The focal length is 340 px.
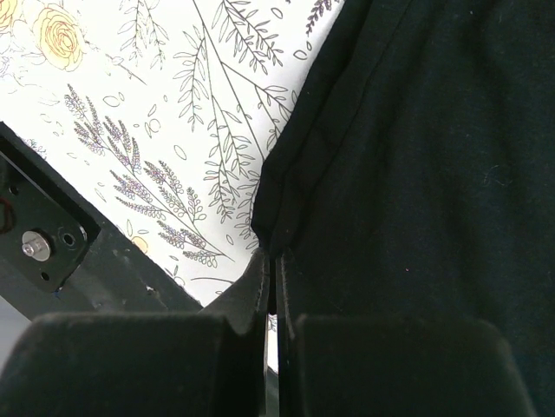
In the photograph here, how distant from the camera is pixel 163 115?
0.498 feet

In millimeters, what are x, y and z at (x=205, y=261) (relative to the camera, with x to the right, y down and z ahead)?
(-38, 26, 177)

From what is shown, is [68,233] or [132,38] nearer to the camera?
[132,38]

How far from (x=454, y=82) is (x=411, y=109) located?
1.6 cm

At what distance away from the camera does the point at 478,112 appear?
0.116 m

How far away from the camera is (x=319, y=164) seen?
13.8 cm

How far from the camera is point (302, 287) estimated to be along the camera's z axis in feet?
0.320

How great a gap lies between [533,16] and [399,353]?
12.1 cm

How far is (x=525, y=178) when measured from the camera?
11.9 centimetres

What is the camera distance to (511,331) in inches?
5.60

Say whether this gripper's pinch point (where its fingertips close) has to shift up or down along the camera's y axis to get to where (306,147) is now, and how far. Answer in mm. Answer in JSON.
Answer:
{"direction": "up", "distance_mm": 45}

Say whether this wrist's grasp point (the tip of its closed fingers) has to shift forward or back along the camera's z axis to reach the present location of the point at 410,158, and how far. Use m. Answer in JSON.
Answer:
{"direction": "back", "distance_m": 0.022}

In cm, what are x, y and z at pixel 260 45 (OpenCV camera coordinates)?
(-0.7, -6.4, 13.0)

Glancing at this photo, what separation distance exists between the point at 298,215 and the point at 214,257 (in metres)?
0.054

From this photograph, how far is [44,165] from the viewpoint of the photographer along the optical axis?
0.598ft

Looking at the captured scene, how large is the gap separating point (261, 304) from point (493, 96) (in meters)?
0.102

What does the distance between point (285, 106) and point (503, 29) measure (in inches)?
2.97

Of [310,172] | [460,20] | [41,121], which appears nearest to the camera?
[460,20]

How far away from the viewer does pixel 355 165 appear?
0.134 meters

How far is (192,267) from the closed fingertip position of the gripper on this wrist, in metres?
0.055

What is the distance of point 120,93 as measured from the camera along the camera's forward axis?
15.3 centimetres

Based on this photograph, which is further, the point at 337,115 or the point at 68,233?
the point at 68,233

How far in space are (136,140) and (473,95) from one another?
14.1cm

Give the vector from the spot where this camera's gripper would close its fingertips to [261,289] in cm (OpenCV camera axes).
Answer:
(-0.3, 0.3, -5.3)

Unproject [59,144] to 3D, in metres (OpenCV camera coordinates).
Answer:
(-0.113, -0.035, 0.174)

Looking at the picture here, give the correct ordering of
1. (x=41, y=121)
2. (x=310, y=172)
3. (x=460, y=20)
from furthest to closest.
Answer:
(x=41, y=121)
(x=310, y=172)
(x=460, y=20)
